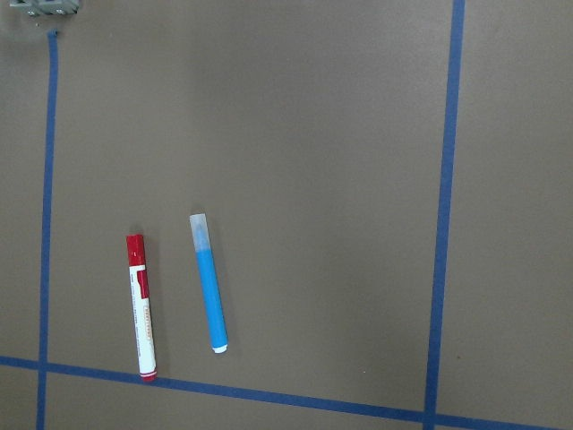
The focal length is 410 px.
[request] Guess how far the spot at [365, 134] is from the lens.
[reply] About 38.0 cm.
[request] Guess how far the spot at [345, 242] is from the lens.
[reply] About 38.3 cm.
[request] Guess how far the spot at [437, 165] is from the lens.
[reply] About 36.9 cm.
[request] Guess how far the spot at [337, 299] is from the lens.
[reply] About 38.4 cm.
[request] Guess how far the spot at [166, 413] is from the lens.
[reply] About 41.4 cm.
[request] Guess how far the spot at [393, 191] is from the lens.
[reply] About 37.5 cm.
